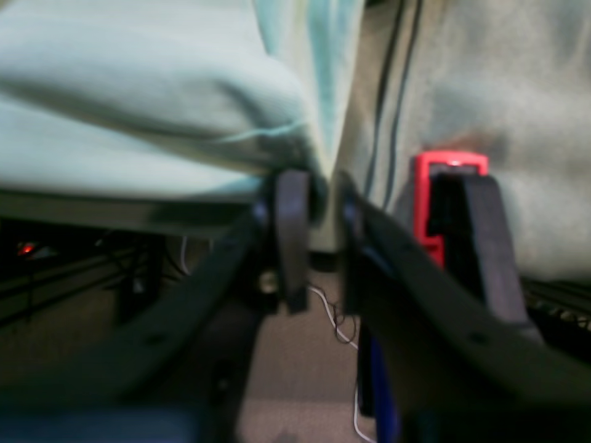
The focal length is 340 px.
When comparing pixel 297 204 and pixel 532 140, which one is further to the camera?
pixel 532 140

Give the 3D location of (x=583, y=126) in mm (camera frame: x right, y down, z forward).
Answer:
(126, -42, 138)

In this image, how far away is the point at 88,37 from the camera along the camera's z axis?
0.353ft

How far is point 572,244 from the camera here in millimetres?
140

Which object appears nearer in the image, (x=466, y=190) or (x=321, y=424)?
(x=466, y=190)

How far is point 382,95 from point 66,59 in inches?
4.22

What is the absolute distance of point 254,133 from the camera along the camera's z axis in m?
0.113

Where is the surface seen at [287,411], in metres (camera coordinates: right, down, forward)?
(-0.019, 0.499, 0.884)

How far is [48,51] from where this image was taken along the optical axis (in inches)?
4.24

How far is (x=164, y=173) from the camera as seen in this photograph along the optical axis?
11.8cm

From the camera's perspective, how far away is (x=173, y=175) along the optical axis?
0.119m

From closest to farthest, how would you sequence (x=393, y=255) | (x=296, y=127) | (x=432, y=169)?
1. (x=393, y=255)
2. (x=296, y=127)
3. (x=432, y=169)

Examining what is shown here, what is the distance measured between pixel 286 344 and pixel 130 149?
82.5 centimetres

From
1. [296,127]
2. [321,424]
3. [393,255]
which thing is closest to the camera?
[393,255]

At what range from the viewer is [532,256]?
0.463 ft

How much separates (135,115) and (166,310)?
73 mm

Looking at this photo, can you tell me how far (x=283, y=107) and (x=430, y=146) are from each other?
6.5cm

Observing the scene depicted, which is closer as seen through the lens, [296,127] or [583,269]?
[296,127]

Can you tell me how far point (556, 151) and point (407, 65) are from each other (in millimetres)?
75

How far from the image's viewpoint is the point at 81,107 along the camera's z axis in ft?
0.372

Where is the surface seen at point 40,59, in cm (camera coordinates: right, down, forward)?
(-7.8, -5.0, 10.8)

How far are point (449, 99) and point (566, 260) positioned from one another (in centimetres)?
9.0

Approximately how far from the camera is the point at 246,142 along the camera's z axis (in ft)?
0.375
